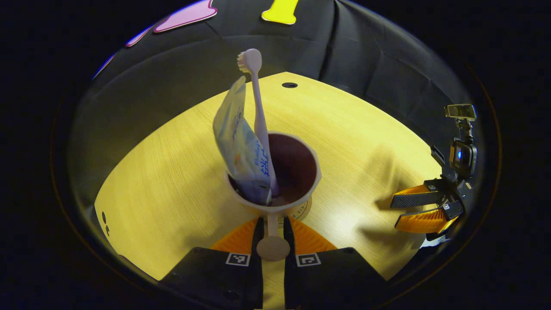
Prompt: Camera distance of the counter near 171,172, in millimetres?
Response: About 210 mm.

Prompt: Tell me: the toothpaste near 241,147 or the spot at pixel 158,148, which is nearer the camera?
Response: The toothpaste near 241,147 is the nearer one.

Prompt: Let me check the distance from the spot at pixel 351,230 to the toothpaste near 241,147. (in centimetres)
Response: That's roughly 19.7 cm.

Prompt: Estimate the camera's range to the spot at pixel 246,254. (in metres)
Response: Approximately 0.070 m.

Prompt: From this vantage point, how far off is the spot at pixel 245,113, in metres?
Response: About 0.310 m from the camera.

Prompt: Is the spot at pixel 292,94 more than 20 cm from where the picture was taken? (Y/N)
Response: Y

